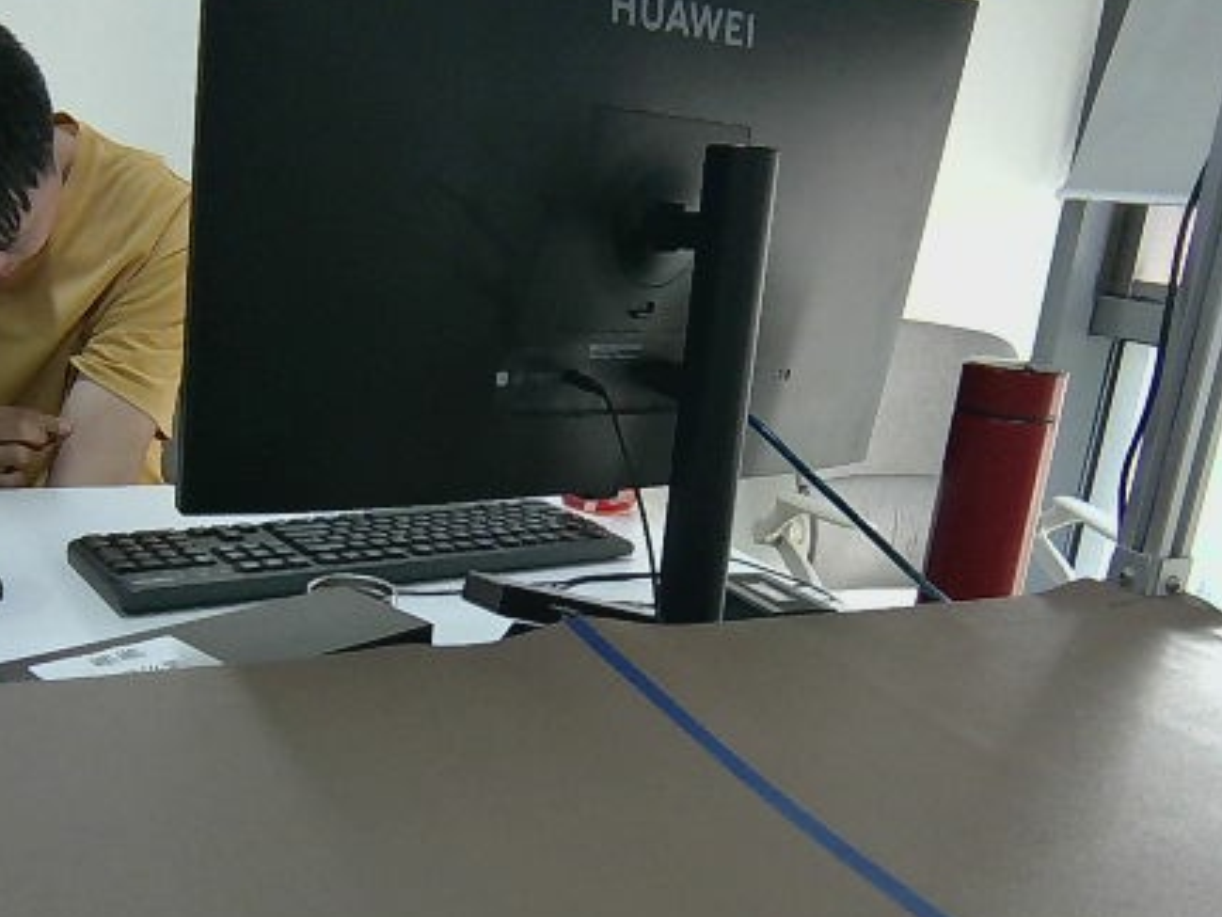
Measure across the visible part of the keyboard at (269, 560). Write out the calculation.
Actual span: about 42.6 cm
Edge pixels: (81, 577), (610, 531)
Span in pixels = sqrt((610 - 81)^2 + (577 - 531)^2) = 531 px
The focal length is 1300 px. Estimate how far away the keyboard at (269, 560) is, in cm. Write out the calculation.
Distance = focal length * actual span / span in pixels = 1300 * 42.6 / 531 = 104.3 cm
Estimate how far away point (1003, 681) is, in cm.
63.7
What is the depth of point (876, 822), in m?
0.48
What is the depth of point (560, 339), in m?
0.72
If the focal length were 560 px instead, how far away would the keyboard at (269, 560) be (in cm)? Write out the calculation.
Distance = focal length * actual span / span in pixels = 560 * 42.6 / 531 = 44.9 cm
